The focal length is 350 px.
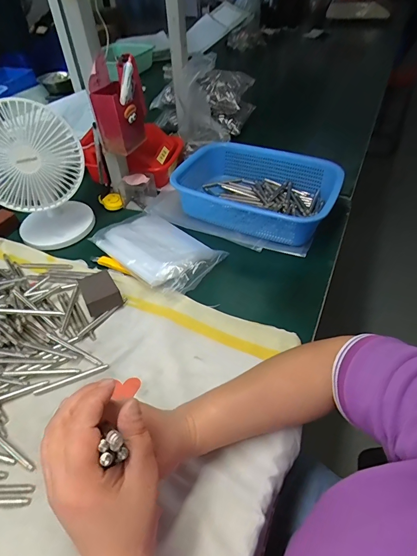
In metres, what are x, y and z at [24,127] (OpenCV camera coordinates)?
(-0.283, -0.231, 0.532)

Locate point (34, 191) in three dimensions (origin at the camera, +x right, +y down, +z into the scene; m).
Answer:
(-0.289, -0.144, 0.577)

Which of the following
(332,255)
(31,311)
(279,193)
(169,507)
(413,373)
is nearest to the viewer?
(413,373)

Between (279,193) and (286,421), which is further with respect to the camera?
(279,193)

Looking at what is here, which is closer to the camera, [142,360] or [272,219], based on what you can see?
[142,360]

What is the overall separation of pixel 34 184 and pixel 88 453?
0.486m

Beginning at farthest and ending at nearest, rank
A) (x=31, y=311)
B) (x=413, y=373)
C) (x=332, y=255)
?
(x=332, y=255) → (x=31, y=311) → (x=413, y=373)

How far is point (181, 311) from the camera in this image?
50.4 centimetres

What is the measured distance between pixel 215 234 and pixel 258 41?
191.3 centimetres

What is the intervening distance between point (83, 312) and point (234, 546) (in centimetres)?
35.3

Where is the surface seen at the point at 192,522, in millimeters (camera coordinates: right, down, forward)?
(-16, 233, 330)

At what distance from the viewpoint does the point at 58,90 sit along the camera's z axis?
4.475 ft

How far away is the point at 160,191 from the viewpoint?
77.2 centimetres

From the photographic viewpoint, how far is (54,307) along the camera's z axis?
537mm

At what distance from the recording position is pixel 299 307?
628mm

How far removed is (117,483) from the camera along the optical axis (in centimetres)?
23.3

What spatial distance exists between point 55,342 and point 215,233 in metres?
0.322

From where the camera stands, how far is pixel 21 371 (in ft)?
1.465

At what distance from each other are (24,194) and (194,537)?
0.540m

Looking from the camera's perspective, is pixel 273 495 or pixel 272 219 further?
pixel 272 219

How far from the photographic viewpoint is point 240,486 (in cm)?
34.6

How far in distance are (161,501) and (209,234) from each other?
423 millimetres

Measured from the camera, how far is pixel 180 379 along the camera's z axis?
436 millimetres
